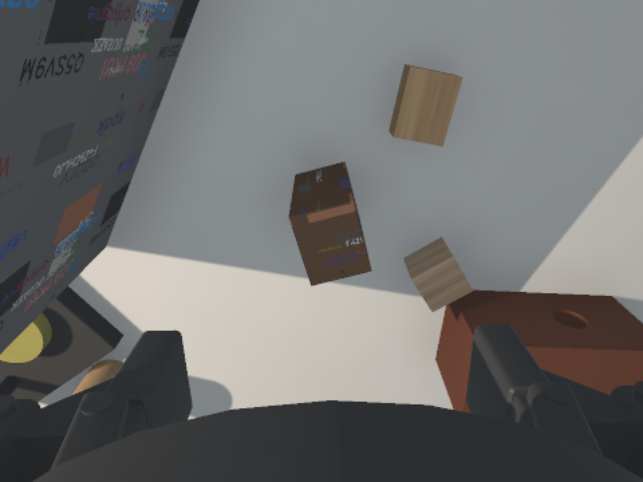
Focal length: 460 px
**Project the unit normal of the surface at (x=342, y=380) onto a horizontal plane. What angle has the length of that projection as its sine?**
Roughly 0 deg

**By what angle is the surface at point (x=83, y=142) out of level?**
Roughly 90 deg

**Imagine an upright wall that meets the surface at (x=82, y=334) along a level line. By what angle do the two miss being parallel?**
Roughly 89 deg

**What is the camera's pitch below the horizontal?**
Roughly 66 deg

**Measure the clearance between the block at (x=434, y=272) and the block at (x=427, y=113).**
Roughly 6.5 cm

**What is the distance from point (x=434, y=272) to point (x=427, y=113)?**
Roughly 9.5 cm

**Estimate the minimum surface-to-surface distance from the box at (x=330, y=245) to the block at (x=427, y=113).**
Roughly 3.2 cm

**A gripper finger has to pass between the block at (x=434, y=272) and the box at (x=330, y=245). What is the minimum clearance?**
Roughly 4.2 cm

